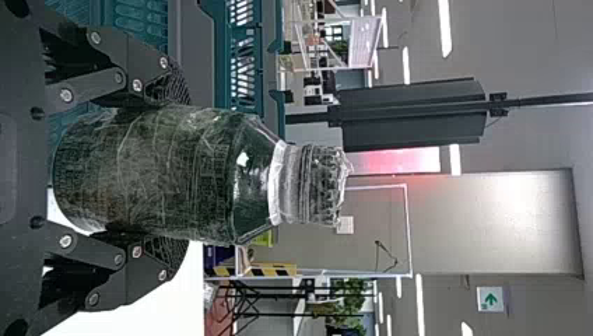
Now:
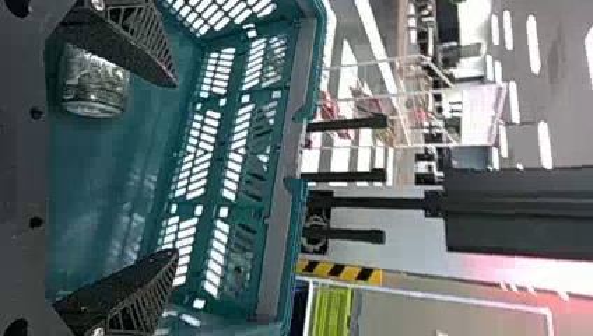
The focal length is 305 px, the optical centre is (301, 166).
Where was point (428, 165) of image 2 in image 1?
[315, 89]
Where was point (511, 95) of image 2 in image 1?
[383, 22]
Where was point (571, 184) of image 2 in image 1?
[421, 94]
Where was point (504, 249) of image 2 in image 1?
[381, 144]
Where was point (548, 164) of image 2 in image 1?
[407, 81]
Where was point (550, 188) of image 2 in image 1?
[409, 97]
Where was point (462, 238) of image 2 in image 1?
[354, 140]
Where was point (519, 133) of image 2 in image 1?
[387, 56]
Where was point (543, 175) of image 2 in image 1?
[406, 89]
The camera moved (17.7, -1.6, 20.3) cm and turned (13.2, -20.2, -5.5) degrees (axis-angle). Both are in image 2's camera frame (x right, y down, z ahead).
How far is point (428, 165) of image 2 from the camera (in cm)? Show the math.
Same point in image 1: (315, 89)
Lens distortion: small
With the camera's turn undone = (315, 89) rotated by (-13.2, 20.2, 5.5) degrees = (432, 165)
Shift in x = 432 - 428 = 4 px, too small to triangulate
Estimated depth ~ 836.0 cm
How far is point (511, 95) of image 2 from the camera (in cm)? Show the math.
Same point in image 1: (383, 22)
Lens distortion: small
With the camera's turn undone = (383, 22) rotated by (-13.2, 20.2, 5.5) degrees = (516, 98)
Shift in x = 516 - 511 = 5 px, too small to triangulate
Estimated depth ~ 591.6 cm
